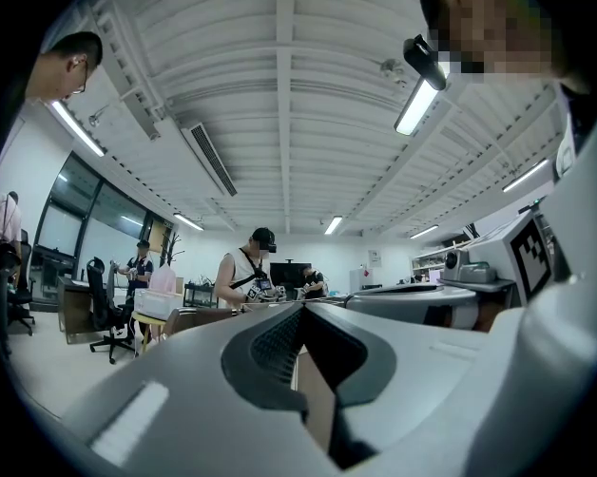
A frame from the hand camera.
Camera distance of the surface at (220, 352)?
(A) 5 cm
(B) 9 cm
(C) 16 cm
(D) 28 cm
(A)
Give me the depth of the surface at (333, 121).
(A) 41 cm
(B) 148 cm
(C) 78 cm
(B)
I want to know how far the surface at (314, 148) is from the camera.
(A) 189 cm
(B) 132 cm
(C) 270 cm
(D) 92 cm
(A)
What is the distance between the camera and the surface at (355, 134)?
(A) 163 cm
(B) 112 cm
(A)
How far back from the lens is the surface at (359, 158)?
(A) 392 cm
(B) 200 cm
(C) 771 cm
(D) 1515 cm
(B)
How far back from the lens is the surface at (250, 129)?
(A) 252 cm
(B) 159 cm
(B)
Depth estimate for the surface at (312, 312), please.
(A) 15 cm
(B) 10 cm
(B)
